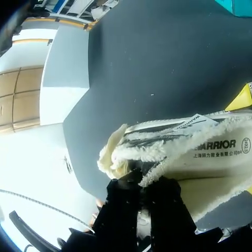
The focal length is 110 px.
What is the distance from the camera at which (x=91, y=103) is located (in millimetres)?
311

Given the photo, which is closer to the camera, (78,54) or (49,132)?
(78,54)

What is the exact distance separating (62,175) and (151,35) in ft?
5.062

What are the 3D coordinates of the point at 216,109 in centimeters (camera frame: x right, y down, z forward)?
(11.5, -2.1, 10.6)

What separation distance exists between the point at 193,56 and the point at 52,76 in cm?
31.3

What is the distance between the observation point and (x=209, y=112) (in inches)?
4.49

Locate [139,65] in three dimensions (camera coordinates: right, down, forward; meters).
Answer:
(0.023, -0.112, 0.184)

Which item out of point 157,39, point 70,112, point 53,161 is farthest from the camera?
point 53,161

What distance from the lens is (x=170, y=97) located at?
0.152 m

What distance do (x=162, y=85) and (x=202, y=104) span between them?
69 mm

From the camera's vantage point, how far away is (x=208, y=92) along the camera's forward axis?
11.1cm

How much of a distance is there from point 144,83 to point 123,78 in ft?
0.188

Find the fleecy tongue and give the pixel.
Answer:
(112, 152)

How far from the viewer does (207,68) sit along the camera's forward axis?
0.106 metres

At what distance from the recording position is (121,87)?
0.222m

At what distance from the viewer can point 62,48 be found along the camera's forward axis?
0.814ft

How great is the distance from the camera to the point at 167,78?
15.1 cm

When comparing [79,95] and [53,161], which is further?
[53,161]
